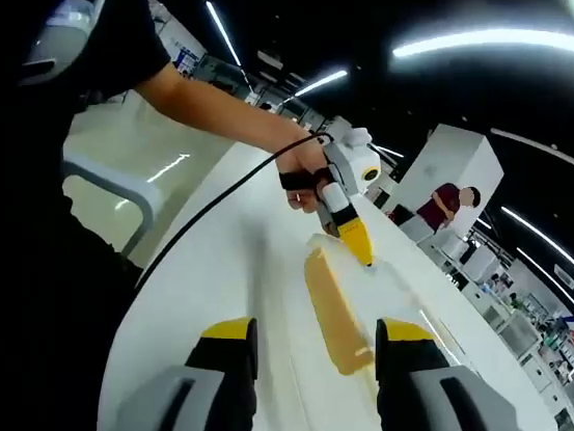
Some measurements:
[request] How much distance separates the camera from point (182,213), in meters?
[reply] 0.265 meters
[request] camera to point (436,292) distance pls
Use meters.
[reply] 0.564 meters
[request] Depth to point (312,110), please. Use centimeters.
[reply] 566.9 centimeters
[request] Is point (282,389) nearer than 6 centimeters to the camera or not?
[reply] No
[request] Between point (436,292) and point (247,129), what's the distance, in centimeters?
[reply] 71.4 centimeters
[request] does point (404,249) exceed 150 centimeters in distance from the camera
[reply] No
